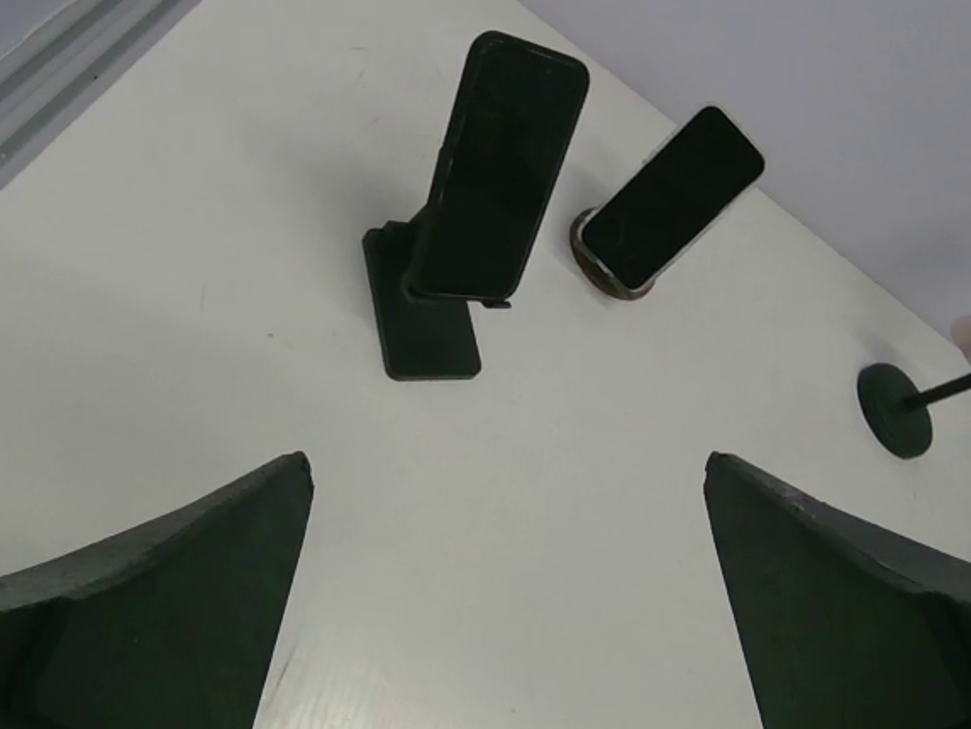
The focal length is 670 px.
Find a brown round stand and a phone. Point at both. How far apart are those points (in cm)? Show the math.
Brown round stand: at (590, 270), depth ≈ 57.0 cm
Phone: at (636, 234), depth ≈ 53.6 cm
Difference across the image ≈ 4.0 cm
Depth difference = 57.0 − 53.6 = 3.4 cm
Straight-line distance = √(difference across the image² + depth difference²) = √(4.0² + 3.4²) = 5.2 cm
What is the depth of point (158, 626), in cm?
8.5
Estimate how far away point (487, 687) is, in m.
0.393
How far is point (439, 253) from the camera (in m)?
0.386
